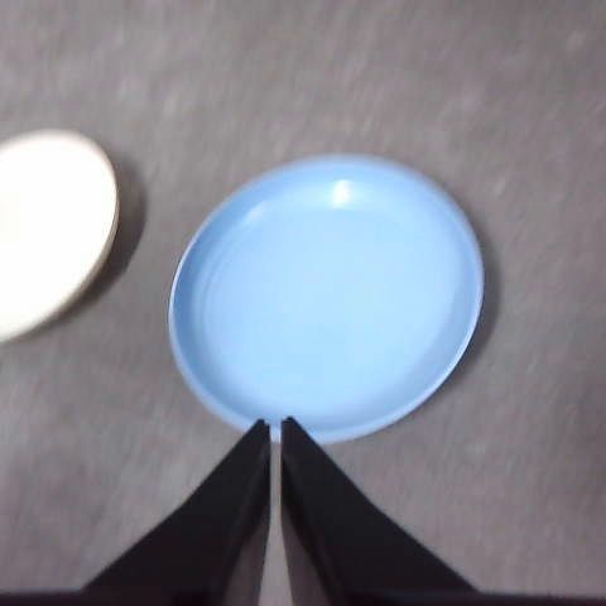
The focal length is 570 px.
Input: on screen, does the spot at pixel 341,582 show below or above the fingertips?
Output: Below.
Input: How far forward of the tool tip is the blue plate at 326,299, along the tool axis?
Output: 9.7 in.
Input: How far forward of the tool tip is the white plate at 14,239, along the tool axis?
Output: 14.6 in.
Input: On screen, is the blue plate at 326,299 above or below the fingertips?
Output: Above.
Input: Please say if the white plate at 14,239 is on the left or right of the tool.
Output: Left.
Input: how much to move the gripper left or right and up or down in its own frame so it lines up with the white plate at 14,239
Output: 8.7 in left, then 2.2 in down.
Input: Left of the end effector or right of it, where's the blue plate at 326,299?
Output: Right.
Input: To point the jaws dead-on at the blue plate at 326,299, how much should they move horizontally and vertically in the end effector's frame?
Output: 1.4 in right, then 2.5 in down.
